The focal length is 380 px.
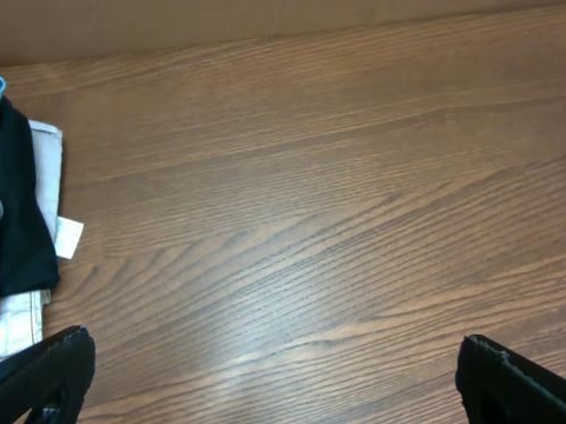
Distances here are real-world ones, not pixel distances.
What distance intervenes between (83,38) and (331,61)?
0.300m

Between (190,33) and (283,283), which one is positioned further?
(190,33)

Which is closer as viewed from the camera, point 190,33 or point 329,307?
point 329,307

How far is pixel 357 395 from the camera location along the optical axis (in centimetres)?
35.7

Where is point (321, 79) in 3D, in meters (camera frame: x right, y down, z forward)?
(0.049, -0.171, 0.494)

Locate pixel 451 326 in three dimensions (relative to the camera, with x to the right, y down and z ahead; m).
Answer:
(0.174, 0.120, 0.398)

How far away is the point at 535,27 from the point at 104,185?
2.218 feet

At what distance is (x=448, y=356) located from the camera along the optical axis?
1.264ft

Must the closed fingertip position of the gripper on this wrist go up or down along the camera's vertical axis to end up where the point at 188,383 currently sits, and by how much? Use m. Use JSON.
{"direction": "down", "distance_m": 0.118}

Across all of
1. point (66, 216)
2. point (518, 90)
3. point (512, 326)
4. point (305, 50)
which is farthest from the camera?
point (518, 90)

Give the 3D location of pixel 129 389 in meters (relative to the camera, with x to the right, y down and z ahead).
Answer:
(-0.133, 0.154, 0.328)

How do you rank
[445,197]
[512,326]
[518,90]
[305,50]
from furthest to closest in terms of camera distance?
[518,90]
[305,50]
[445,197]
[512,326]

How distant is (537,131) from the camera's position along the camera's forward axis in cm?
52.2

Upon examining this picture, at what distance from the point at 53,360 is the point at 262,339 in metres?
0.298

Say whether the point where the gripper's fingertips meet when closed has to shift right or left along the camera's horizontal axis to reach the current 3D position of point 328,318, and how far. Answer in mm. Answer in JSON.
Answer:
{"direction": "right", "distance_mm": 47}

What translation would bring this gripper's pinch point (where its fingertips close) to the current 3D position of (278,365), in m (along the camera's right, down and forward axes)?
(-0.002, 0.109, 0.260)

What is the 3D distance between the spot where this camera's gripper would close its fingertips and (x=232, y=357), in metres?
0.279

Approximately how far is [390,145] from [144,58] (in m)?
0.318

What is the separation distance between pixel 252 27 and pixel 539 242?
0.436 meters

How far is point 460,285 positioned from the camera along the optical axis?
0.416 m

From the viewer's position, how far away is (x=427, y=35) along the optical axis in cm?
55.6

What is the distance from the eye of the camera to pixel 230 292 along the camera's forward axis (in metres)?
0.373

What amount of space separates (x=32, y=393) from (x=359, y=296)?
349 mm

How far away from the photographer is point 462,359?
94 mm

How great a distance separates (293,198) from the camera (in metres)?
0.423

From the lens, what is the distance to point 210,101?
1.485 ft

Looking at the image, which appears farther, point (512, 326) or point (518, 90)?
point (518, 90)
